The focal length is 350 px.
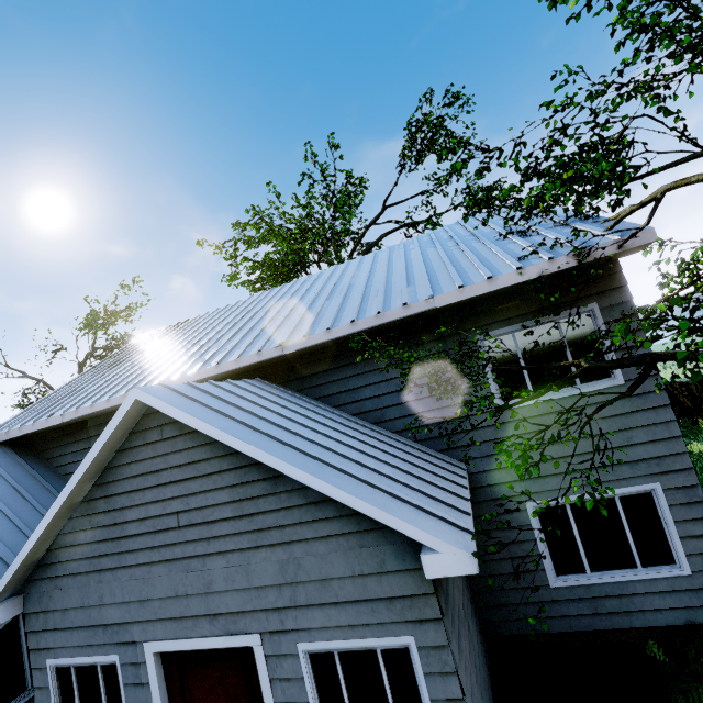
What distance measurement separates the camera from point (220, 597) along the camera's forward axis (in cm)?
426

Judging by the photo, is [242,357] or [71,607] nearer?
[71,607]

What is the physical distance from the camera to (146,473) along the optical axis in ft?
15.4

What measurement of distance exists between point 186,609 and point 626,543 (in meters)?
6.63

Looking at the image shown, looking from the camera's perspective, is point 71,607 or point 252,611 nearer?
point 252,611

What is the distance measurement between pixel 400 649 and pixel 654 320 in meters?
3.96

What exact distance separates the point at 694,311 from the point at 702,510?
3644 mm

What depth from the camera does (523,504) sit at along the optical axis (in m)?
6.06

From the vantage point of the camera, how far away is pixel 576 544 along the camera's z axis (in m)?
5.87

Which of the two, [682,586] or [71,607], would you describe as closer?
[71,607]

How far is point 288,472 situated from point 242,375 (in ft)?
14.4

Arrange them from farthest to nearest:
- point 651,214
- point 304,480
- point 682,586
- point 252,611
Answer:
point 682,586 > point 651,214 > point 252,611 > point 304,480

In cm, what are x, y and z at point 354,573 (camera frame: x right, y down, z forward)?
(3, 241, 380)

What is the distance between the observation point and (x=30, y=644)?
5.09 meters

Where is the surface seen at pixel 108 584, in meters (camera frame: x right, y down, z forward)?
(-3.29, 3.15, 4.75)

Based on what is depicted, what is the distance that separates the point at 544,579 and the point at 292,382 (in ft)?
18.7

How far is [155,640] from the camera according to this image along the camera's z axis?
4.48 meters

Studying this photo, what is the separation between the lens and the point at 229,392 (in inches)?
221

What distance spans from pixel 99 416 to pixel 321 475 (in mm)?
7851

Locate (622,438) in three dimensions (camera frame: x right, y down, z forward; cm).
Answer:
(440, 142, 571)

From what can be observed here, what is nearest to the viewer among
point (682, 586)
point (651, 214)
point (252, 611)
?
point (252, 611)

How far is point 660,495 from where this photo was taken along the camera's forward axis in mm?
5523

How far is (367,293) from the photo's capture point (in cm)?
778
